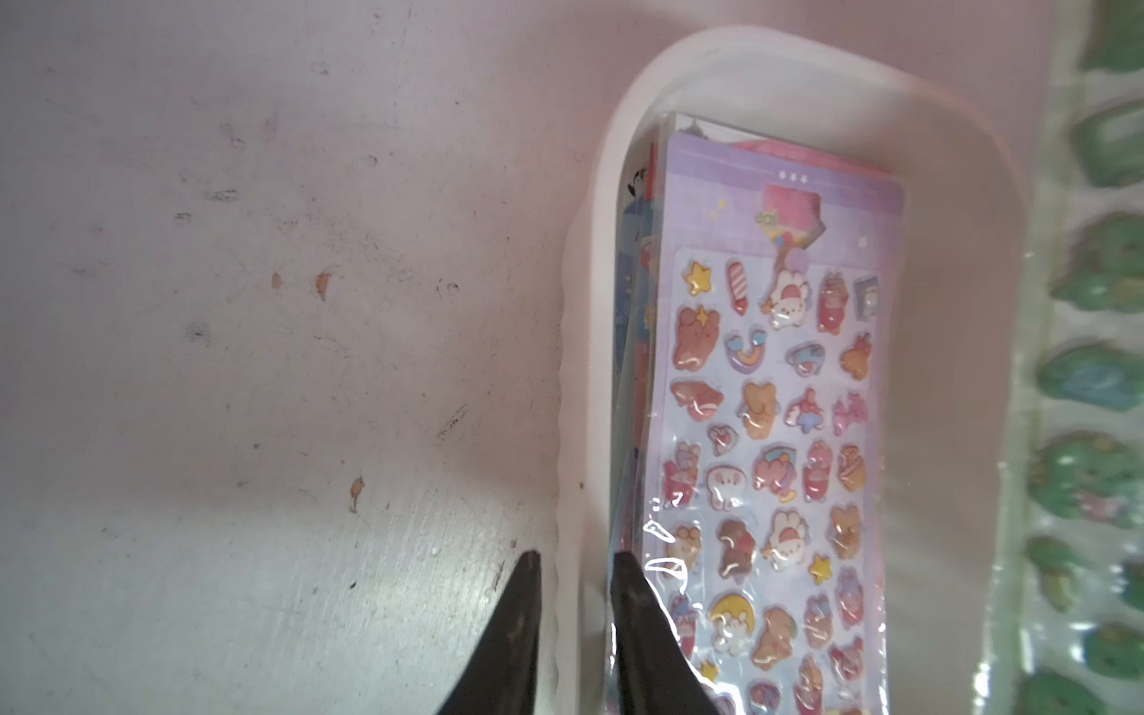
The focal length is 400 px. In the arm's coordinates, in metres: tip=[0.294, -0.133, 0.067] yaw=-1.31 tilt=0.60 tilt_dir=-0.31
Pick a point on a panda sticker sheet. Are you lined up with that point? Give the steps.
Panda sticker sheet: pixel (760, 540)
Spot straight below the gripper: (572, 577)
Gap right in the picture ≈ 0.070 m
Gap up in the picture ≈ -0.007 m (measured parallel to the ground, though from here the point appears above the landing spot)
Picture right, in the arm's axes = (cos(yaw), sin(yaw)) = (cos(-1.31), sin(-1.31)) = (0.258, -0.966)
Picture up, in the arm's axes = (-sin(yaw), cos(yaw)) = (0.966, 0.258)
Move = gap right × picture right + gap up × picture up = 0.070 × (0.258, -0.966) + (-0.007) × (0.966, 0.258) = (0.011, -0.069) m
Target = tip + move = (0.294, -0.133) + (0.011, -0.069) = (0.305, -0.202) m
Distance to move = √(0.011² + (-0.069)²) = 0.070 m
Lined up (within 0.02 m)? 0.070 ≥ 0.02, so no
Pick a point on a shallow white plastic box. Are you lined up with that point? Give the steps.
Shallow white plastic box: pixel (772, 83)
Spot straight below the gripper: (572, 577)
Gap right in the picture ≈ 0.059 m
Gap up in the picture ≈ 0.122 m
Picture right, in the arm's axes = (cos(yaw), sin(yaw)) = (cos(-1.31), sin(-1.31)) = (0.258, -0.966)
Picture up, in the arm's axes = (-sin(yaw), cos(yaw)) = (0.966, 0.258)
Move = gap right × picture right + gap up × picture up = 0.059 × (0.258, -0.966) + 0.122 × (0.966, 0.258) = (0.133, -0.026) m
Target = tip + move = (0.294, -0.133) + (0.133, -0.026) = (0.427, -0.159) m
Distance to move = √(0.133² + (-0.026)²) = 0.136 m
Lined up (within 0.02 m)? 0.136 ≥ 0.02, so no
